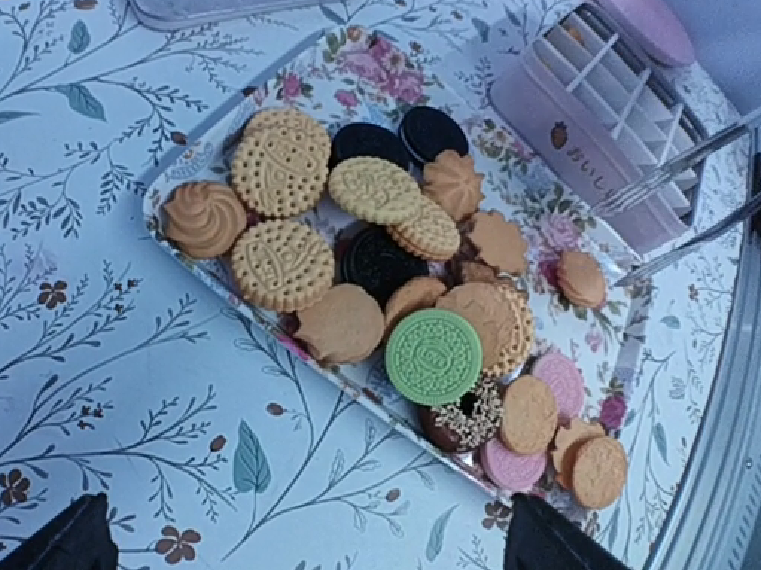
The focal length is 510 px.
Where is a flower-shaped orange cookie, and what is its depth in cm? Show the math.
Pixel: (453, 182)
Opposite edges: (433, 161), (477, 205)
Span in the image = √((477 − 433)² + (205 − 161)²) = 62 px
Physical span ≈ 3.7 cm
Distance from the camera = focal length × physical span ÷ span in the image = 510 × 3.7 ÷ 62 = 30.4 cm
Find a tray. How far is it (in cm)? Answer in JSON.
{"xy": [353, 76], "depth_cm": 31.5}
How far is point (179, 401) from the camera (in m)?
0.217
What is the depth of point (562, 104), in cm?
30.7
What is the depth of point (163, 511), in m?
0.197
